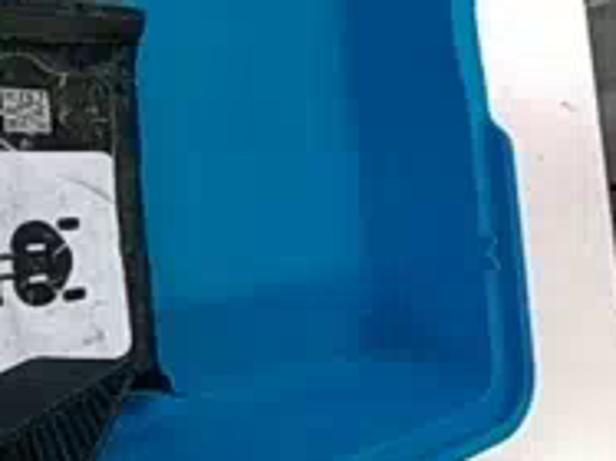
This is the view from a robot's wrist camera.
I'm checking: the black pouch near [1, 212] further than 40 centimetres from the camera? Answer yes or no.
no

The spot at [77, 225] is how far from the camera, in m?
0.228 metres

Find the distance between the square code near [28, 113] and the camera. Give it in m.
0.218 metres

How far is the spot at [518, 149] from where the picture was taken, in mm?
401 millimetres

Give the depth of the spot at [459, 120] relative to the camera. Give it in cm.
28.2 centimetres

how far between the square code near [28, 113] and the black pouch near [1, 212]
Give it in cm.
3.0 centimetres

